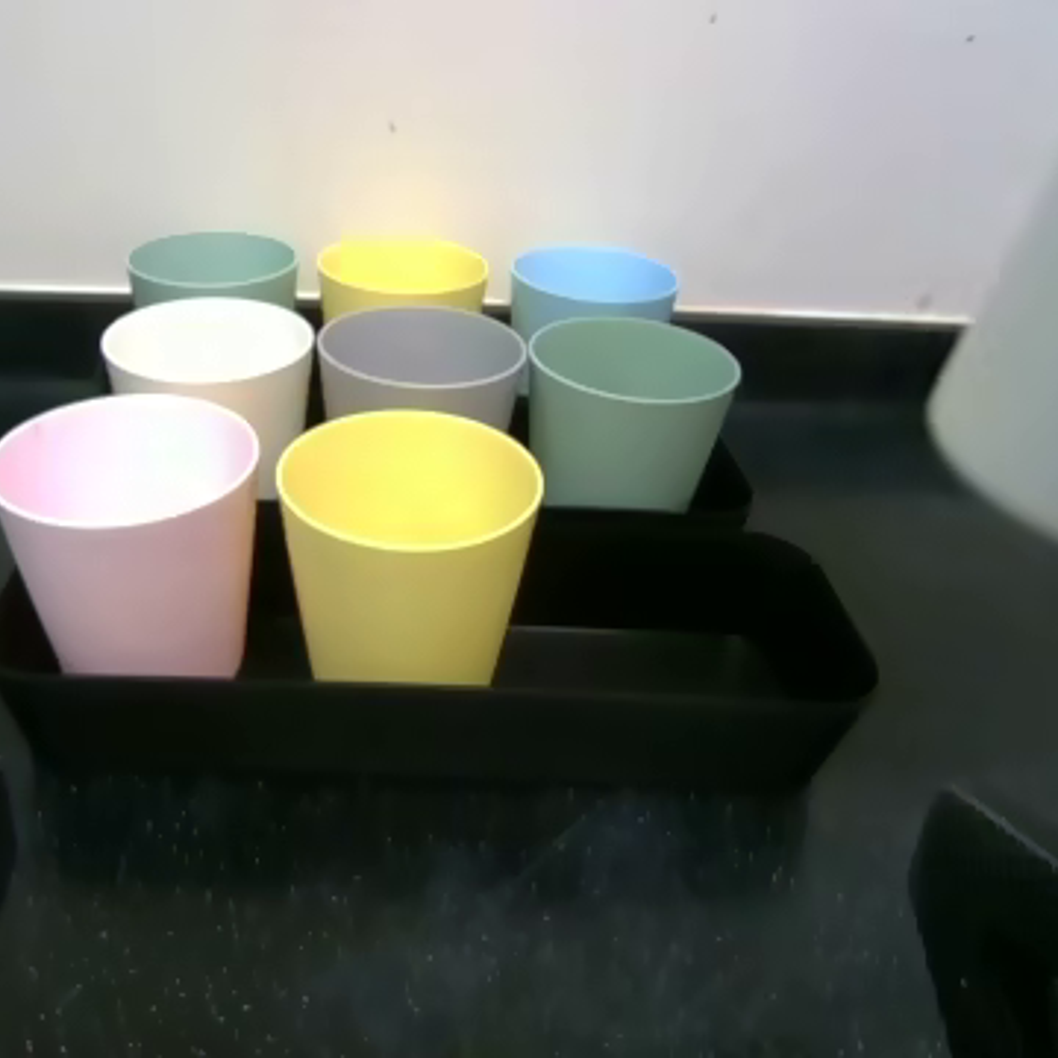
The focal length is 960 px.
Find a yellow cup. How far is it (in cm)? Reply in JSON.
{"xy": [412, 486], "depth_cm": 30.2}
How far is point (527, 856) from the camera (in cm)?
26.9
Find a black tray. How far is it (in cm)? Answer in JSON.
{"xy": [621, 648], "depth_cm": 34.6}
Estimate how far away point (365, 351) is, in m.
0.369
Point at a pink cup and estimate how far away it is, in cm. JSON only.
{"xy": [119, 474], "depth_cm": 30.1}
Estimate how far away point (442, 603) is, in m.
0.250
